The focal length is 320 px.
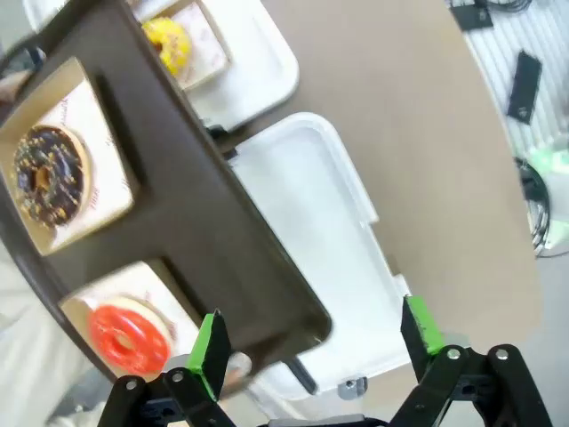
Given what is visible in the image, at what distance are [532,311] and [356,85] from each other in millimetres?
543

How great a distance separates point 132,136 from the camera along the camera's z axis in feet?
0.734

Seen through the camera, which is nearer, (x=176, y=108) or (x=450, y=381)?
(x=450, y=381)

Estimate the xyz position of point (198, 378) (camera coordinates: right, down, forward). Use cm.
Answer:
(-2.8, 5.4, 9.6)

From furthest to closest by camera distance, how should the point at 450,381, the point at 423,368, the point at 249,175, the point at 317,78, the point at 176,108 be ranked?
the point at 249,175
the point at 317,78
the point at 176,108
the point at 423,368
the point at 450,381

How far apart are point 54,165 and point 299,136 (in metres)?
0.297

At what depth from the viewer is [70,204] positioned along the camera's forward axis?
0.745ft

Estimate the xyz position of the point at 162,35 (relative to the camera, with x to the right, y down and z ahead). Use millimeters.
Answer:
(-165, -248, 369)

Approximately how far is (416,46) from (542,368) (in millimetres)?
1977

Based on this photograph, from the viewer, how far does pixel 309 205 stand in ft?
1.481

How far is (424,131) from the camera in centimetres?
41.1

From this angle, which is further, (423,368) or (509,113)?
(509,113)

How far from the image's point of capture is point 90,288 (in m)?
0.271

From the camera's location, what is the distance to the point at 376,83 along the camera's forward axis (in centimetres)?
39.8

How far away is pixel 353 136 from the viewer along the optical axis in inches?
16.70

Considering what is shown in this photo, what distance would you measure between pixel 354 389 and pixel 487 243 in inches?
13.08

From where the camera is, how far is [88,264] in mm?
268

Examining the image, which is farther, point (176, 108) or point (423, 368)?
point (176, 108)

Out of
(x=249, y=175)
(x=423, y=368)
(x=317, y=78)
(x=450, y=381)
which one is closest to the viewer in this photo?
(x=450, y=381)

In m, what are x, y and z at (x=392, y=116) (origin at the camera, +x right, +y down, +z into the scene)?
(0.150, -0.138, 0.411)

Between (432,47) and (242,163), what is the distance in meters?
0.316

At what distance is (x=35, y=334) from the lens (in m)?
0.431

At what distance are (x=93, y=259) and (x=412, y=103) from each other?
42.9 cm
